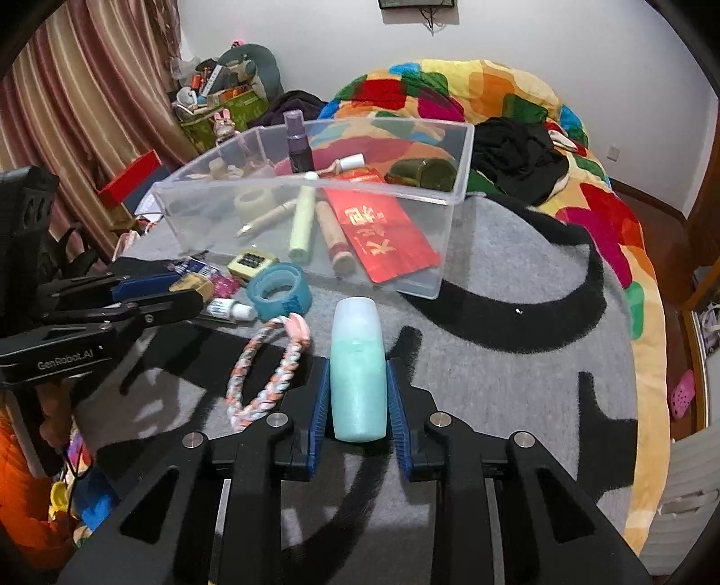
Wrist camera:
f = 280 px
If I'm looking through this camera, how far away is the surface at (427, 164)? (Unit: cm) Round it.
18
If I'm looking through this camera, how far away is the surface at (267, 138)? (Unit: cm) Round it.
29
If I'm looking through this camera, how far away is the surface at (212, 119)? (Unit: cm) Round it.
131
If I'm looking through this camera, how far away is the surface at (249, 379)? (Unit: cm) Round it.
14
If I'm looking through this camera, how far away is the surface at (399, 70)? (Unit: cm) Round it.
62
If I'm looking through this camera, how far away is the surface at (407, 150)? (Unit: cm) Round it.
24
